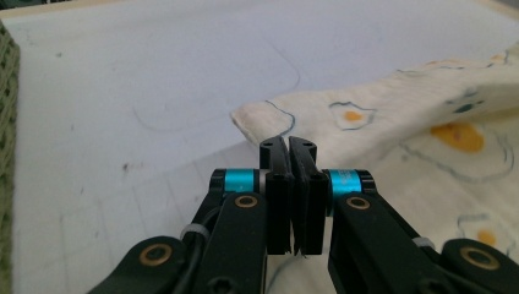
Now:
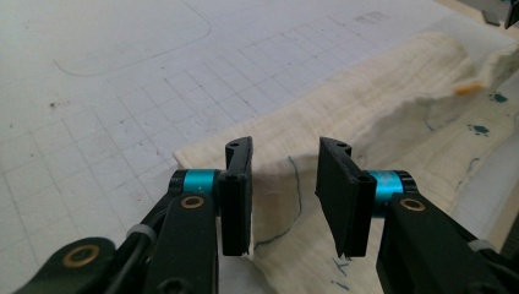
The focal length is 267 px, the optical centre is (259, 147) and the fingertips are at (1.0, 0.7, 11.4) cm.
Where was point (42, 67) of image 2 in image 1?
[121, 117]
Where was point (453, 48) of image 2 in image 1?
out of view
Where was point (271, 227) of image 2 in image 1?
out of view
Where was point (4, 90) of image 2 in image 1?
[82, 143]
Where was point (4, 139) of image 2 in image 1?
[72, 208]
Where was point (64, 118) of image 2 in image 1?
[135, 185]
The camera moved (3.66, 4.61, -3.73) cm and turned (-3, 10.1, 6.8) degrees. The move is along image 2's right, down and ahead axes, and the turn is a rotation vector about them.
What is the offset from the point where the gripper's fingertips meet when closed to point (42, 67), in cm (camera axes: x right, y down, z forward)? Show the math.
In image 1: (121, 117)
Lens distortion: small
With the camera's turn undone = (121, 117) rotated by (3, -10.1, -6.8) degrees = (50, 120)
Shift in y = 120 - 67 = 53 px
Pixels from centre = 120 - 147 = -27 px
Depth = (focal length × move down - pixels from centre × move ahead) / shift = (267 × 4.61 - (-27) × (-3.73)) / 53 = (1230.87 - 100.71) / 53 = 1130.16 / 53 = 21.3 cm
Right of the camera ≈ -17.6 cm
Down from the camera ≈ -6.4 cm
From the fingertips = (right, down, depth) - fingertips = (-17.6, -6.4, 21.3) - (1.0, 0.7, 11.4) = (-18.6, -7.1, 9.9) cm
Between the fingers? no
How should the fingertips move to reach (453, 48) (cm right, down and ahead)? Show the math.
In image 1: out of view, so can't triangulate
Estimated depth ≈ 26.3 cm
Right of the camera ≈ 19.4 cm
Down from the camera ≈ -9.9 cm
From the fingertips = (right, down, depth) - fingertips = (19.4, -9.9, 26.3) - (1.0, 0.7, 11.4) = (18.4, -10.6, 14.9) cm
Between the fingers? no
